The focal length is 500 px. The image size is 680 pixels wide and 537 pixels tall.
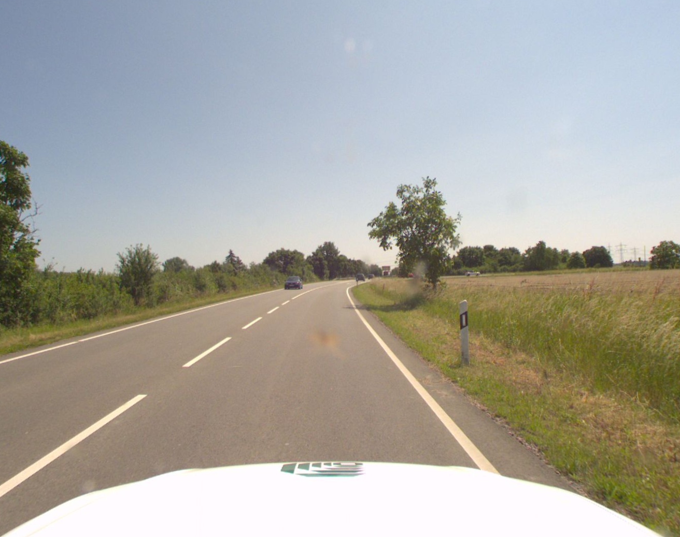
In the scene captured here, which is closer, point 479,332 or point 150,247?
point 479,332

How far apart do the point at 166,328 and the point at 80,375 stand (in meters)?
7.13

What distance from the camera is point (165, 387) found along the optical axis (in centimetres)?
680

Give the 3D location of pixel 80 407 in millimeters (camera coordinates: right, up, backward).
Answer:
(-3050, -1612, -5730)

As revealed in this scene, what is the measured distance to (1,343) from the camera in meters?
11.7

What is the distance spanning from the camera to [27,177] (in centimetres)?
1647

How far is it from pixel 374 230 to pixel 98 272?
1572 cm

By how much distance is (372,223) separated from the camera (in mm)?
25149

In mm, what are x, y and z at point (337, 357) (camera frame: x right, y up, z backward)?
(-64, -1625, -9268)

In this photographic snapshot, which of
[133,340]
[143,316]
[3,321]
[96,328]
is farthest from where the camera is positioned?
[143,316]

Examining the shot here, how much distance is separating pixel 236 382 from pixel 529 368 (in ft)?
15.8

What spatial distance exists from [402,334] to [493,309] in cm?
230

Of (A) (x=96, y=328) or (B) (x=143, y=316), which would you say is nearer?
(A) (x=96, y=328)

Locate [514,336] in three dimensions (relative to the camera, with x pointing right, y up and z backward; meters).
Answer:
(3.58, -1.38, -10.57)

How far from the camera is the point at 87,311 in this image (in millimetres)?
19305

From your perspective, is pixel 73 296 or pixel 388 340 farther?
pixel 73 296

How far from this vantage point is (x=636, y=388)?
6286mm

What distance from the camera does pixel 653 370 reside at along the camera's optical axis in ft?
20.0

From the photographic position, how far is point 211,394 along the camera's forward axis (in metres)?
6.40

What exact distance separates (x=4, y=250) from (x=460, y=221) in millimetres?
18522

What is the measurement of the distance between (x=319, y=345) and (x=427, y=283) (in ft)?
49.9

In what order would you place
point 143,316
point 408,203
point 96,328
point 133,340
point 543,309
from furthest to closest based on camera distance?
point 408,203 → point 143,316 → point 96,328 → point 133,340 → point 543,309

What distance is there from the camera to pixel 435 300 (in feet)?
69.6
